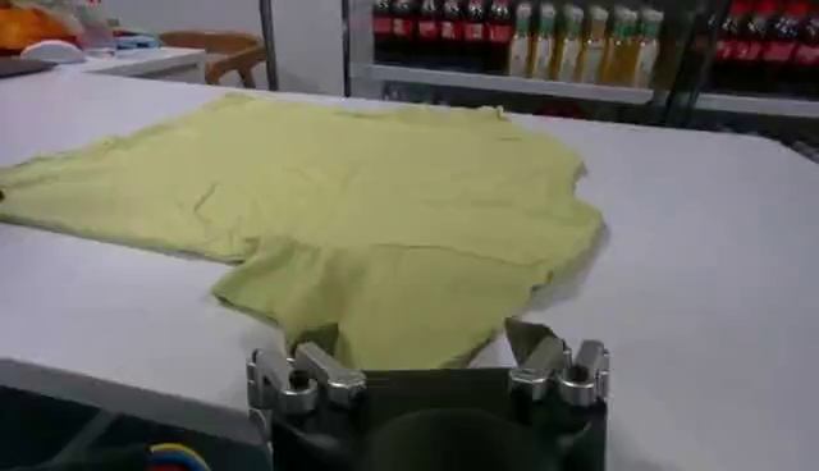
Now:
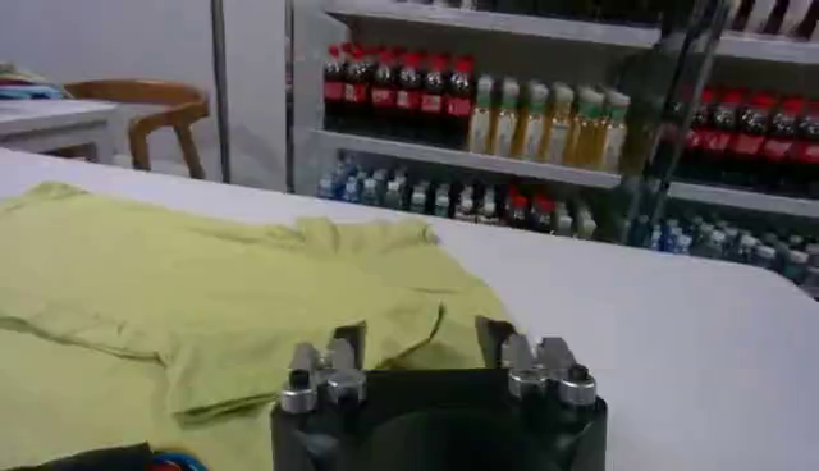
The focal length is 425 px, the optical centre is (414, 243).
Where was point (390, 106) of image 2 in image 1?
[436, 37]
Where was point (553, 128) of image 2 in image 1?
[588, 49]
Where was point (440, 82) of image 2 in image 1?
[481, 11]
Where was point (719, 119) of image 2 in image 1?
[752, 29]
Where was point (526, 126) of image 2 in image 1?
[563, 48]
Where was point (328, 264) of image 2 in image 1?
[430, 137]
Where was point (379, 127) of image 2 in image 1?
[425, 58]
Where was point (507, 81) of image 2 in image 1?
[544, 5]
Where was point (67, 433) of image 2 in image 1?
[327, 199]
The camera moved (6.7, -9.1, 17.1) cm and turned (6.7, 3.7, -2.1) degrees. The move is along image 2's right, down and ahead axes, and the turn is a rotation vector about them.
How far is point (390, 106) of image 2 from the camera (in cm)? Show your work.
Same point in image 1: (436, 37)
Lens distortion: small
With the camera's turn undone = (436, 37) rotated by (-6.7, -3.7, 2.1) degrees = (414, 96)
Parallax in x = 414 - 390 = 24 px
Pixels from centre = 414 - 414 = 0 px
Depth = (focal length · move right - pixels from centre · move ahead) / parallax = (425 · 6.7 - 0 · 17.1) / 24 = (2847.5 - 0) / 24 = 2847.5 / 24 = 118.6 cm
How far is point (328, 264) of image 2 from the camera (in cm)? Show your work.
Same point in image 1: (430, 137)
Lens distortion: small
With the camera's turn undone = (430, 137) rotated by (-6.7, -3.7, 2.1) degrees = (405, 189)
Parallax in x = 405 - 328 = 77 px
Pixels from centre = 405 - 414 = -9 px
Depth = (focal length · move right - pixels from centre · move ahead) / parallax = (425 · 6.7 - (-9) · 17.1) / 77 = (2847.5 - (-153.9)) / 77 = 3001.4 / 77 = 39.0 cm
